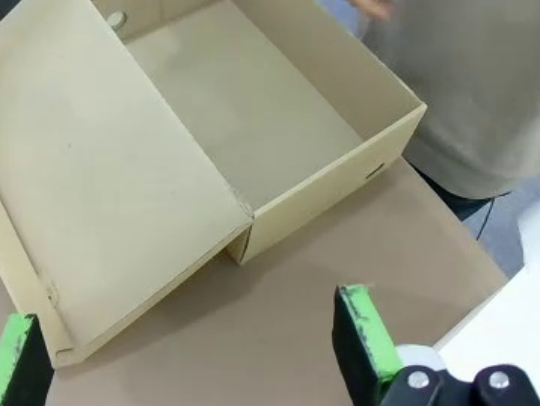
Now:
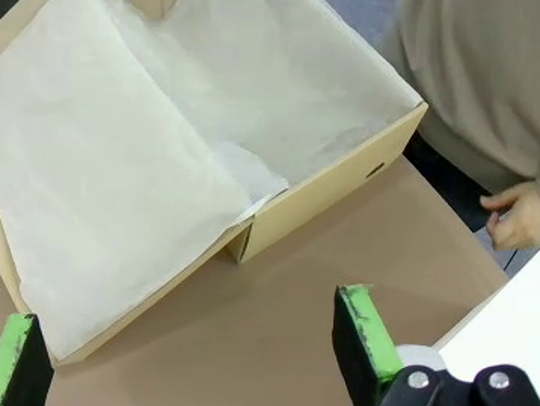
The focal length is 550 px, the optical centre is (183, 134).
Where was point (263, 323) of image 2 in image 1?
[263, 324]
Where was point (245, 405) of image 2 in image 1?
[244, 405]
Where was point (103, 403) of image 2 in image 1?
[103, 404]
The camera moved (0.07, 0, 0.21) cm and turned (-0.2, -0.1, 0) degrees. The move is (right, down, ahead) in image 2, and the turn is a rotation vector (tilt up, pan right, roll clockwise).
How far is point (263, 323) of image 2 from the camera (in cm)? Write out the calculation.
Match in image 1: (263, 324)
Lens distortion: too large to triangulate
Depth ≈ 48.5 cm
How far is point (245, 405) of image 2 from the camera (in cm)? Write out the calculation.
Match in image 1: (244, 405)
Lens distortion: too large to triangulate
Depth ≈ 44.2 cm
